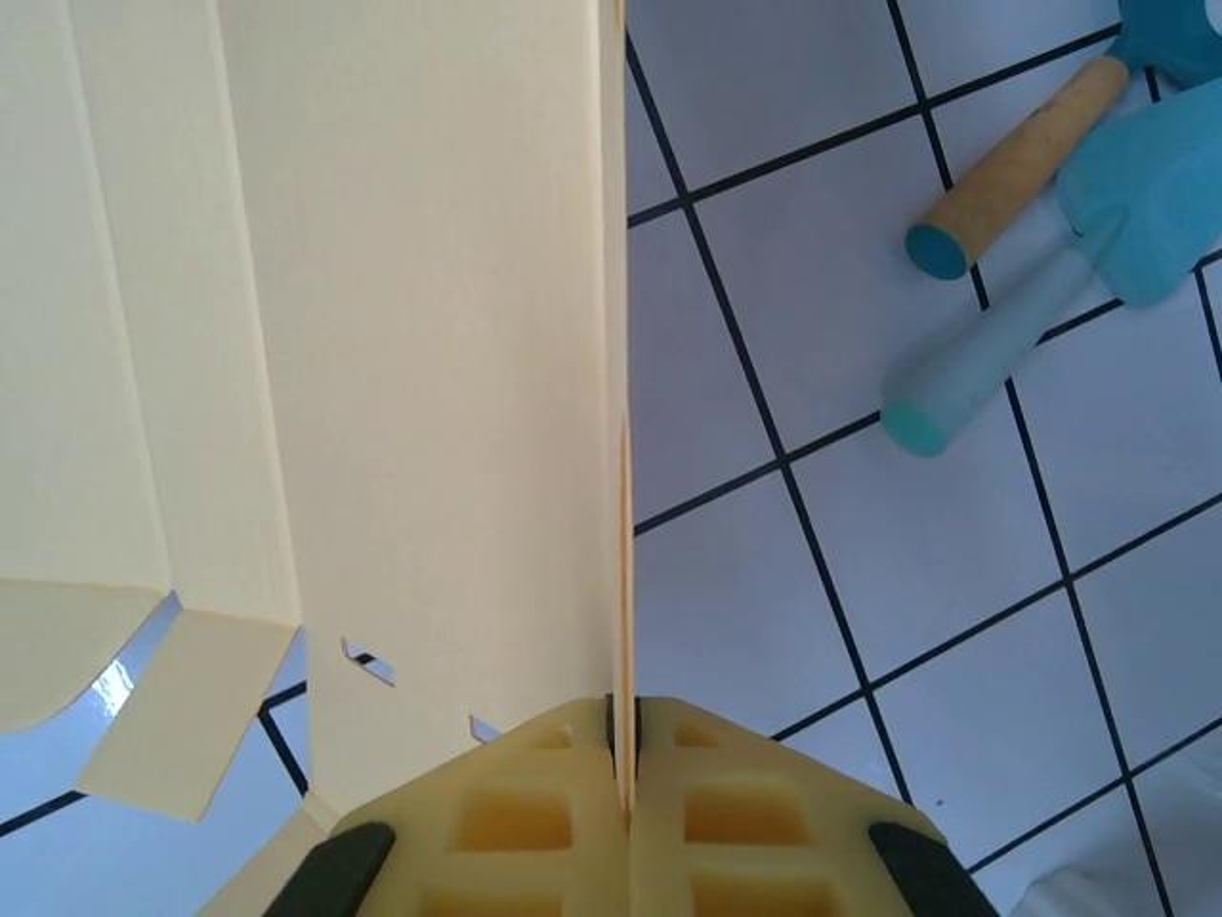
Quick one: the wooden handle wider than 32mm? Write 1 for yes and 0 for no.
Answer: 0
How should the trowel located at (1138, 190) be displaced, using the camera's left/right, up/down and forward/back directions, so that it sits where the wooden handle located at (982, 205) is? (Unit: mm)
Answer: 74mm left, 16mm down and 27mm back
